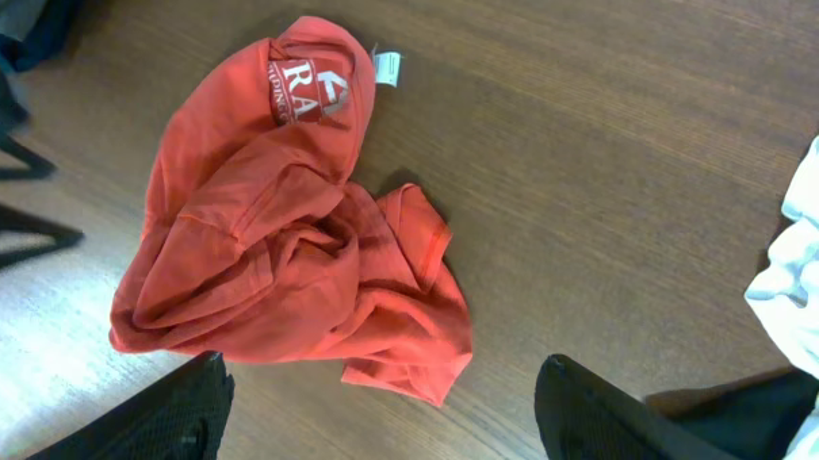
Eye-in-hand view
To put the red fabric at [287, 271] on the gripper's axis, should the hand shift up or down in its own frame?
Down.
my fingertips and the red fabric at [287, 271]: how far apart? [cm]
Approximately 23.7 cm.
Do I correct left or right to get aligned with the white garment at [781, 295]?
Right.
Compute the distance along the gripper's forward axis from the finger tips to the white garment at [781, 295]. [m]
Approximately 0.183 m.
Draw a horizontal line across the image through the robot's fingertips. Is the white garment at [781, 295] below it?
No.
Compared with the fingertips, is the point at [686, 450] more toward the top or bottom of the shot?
Bottom.
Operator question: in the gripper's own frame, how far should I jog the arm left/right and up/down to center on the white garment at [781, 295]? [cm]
27.7 cm right, 10.5 cm down.
